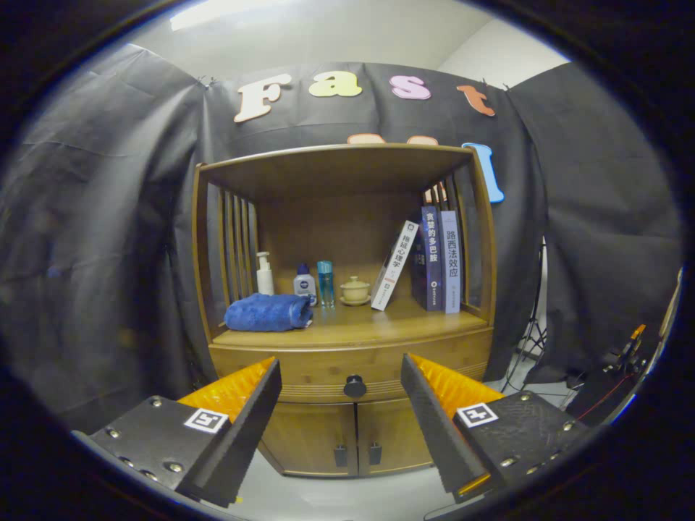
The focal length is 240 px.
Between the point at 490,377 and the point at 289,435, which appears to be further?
the point at 490,377

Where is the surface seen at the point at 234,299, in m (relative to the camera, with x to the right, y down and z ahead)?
(-0.262, 0.104, 0.503)

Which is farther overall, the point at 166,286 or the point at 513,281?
the point at 513,281

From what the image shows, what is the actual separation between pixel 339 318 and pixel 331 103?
959 millimetres

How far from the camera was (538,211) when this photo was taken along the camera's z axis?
81.6 cm

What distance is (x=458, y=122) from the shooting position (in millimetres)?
809

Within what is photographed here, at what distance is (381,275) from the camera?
63.6 centimetres

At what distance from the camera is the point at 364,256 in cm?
72.8

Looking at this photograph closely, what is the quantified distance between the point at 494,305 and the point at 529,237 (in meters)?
0.719

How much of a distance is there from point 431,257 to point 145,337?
905 millimetres

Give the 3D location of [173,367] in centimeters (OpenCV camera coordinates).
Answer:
(-63.8, 44.2, 60.7)

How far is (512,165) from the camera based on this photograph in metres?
0.798

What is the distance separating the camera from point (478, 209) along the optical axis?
0.398 meters

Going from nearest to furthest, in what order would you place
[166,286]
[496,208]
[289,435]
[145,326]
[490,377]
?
[289,435] < [145,326] < [166,286] < [496,208] < [490,377]

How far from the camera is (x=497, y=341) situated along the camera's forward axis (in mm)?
888

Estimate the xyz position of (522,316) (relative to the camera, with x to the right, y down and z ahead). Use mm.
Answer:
(841, 295, 879)

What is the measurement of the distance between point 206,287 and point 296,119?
2.704 feet

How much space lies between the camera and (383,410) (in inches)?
14.27

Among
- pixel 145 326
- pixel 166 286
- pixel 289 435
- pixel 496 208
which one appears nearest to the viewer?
pixel 289 435

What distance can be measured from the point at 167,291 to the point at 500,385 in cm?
168.4

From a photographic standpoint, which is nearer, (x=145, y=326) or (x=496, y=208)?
(x=145, y=326)

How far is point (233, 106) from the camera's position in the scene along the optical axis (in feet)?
2.543

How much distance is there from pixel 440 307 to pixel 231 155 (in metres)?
0.948
